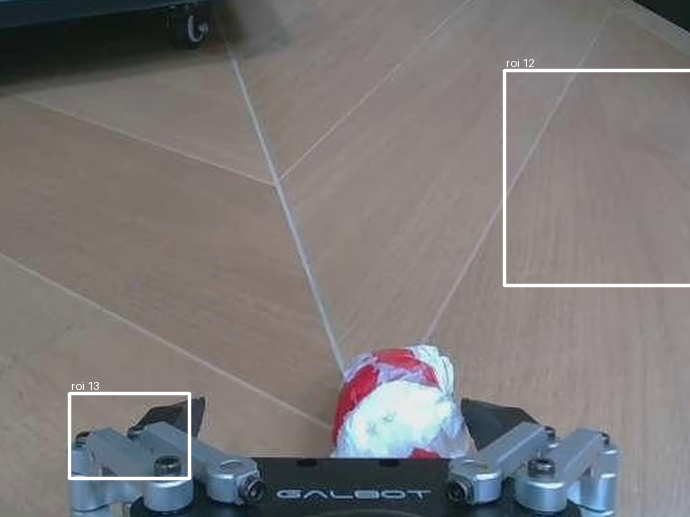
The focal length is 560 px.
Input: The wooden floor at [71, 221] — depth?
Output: approximately 35.5 cm
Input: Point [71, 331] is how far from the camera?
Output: approximately 29.0 cm
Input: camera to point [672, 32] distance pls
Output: approximately 57.1 cm
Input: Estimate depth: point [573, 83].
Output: approximately 49.7 cm
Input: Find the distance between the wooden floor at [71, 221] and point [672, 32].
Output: approximately 57.5 cm
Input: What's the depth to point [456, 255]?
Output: approximately 33.9 cm
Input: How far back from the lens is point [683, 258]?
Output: approximately 34.2 cm
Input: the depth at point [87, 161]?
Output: approximately 40.4 cm
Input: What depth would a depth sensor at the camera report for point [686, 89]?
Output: approximately 49.1 cm
